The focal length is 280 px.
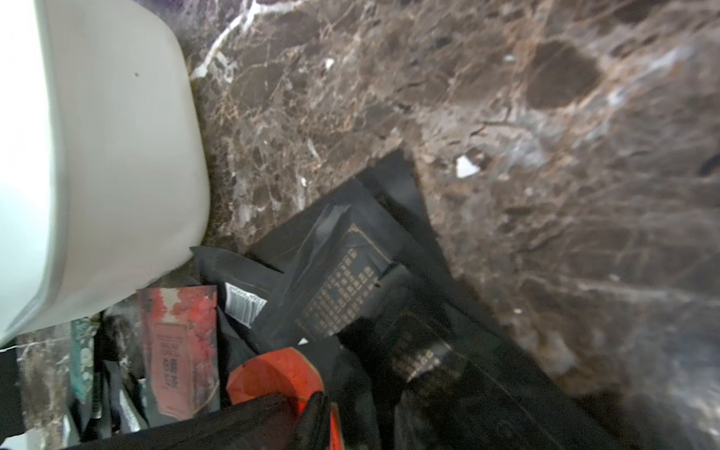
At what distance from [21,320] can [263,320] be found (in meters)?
0.100

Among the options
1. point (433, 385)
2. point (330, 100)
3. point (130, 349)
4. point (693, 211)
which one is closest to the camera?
point (693, 211)

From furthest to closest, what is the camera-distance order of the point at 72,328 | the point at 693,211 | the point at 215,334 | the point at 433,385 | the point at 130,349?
the point at 72,328
the point at 130,349
the point at 215,334
the point at 433,385
the point at 693,211

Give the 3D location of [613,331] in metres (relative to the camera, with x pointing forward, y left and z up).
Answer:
(0.070, -0.063, -0.025)

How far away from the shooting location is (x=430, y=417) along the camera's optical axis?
3.46 inches

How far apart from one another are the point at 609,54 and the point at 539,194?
0.110 feet

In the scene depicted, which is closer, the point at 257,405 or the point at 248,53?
the point at 257,405

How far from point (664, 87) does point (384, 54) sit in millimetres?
75

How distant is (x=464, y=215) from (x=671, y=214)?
0.147ft

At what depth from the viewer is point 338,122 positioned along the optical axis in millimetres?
114

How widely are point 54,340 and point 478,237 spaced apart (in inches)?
20.62

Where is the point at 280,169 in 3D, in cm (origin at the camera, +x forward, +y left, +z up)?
(13.2, 3.7, 2.4)

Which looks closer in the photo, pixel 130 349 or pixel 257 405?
pixel 257 405

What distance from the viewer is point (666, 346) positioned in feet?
0.213

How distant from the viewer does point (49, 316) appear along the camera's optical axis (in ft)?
0.441

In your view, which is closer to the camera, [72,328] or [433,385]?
[433,385]

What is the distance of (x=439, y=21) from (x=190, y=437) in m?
0.150

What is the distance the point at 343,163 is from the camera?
113mm

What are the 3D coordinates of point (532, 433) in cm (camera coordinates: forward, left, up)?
(7.6, -4.7, -5.3)

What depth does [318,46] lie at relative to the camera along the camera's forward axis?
119 mm

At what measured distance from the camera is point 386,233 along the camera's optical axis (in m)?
0.095

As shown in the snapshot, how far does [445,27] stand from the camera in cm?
9.2

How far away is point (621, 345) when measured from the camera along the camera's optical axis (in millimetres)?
69
